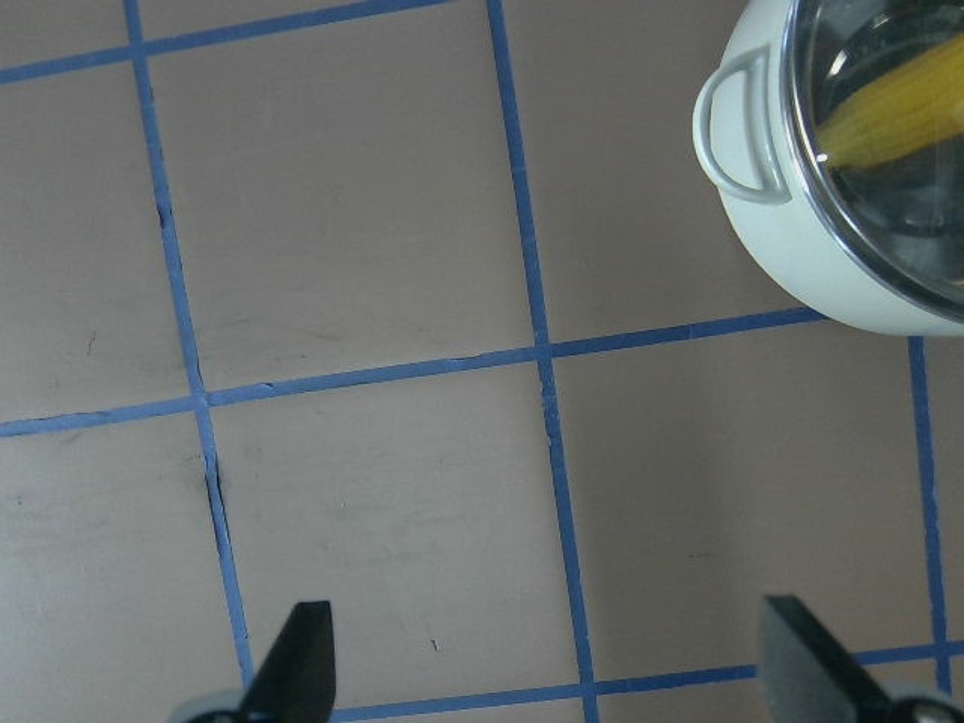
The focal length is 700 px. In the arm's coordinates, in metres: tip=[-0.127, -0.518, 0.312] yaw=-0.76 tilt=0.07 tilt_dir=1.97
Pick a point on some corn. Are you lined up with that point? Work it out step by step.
Corn: pixel (906, 112)
Where the gripper would land: (536, 414)
Error right in the picture ≈ 0.190 m
Error up in the picture ≈ 0.169 m
Picture right, in the arm's axes = (cos(yaw), sin(yaw)) = (cos(-0.76), sin(-0.76)) = (0.725, -0.689)
Picture up, in the arm's axes = (-sin(yaw), cos(yaw)) = (0.689, 0.725)
Move = error right × picture right + error up × picture up = 0.190 × (0.725, -0.689) + 0.169 × (0.689, 0.725) = (0.254, -0.008) m
Target = tip + move = (-0.127, -0.518) + (0.254, -0.008) = (0.127, -0.526) m
Distance to move = √(0.254² + (-0.008)²) = 0.254 m
Lined up (within 0.02 m)? 0.254 ≥ 0.02, so no
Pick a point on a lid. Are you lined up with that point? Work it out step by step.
Lid: pixel (871, 82)
Where the gripper would land: (536, 414)
Error right in the picture ≈ 0.180 m
Error up in the picture ≈ 0.190 m
Picture right, in the arm's axes = (cos(yaw), sin(yaw)) = (cos(-0.76), sin(-0.76)) = (0.725, -0.689)
Picture up, in the arm's axes = (-sin(yaw), cos(yaw)) = (0.689, 0.725)
Move = error right × picture right + error up × picture up = 0.180 × (0.725, -0.689) + 0.190 × (0.689, 0.725) = (0.261, 0.014) m
Target = tip + move = (-0.127, -0.518) + (0.261, 0.014) = (0.134, -0.504) m
Distance to move = √(0.261² + 0.014²) = 0.261 m
Lined up (within 0.02 m)? 0.261 ≥ 0.02, so no
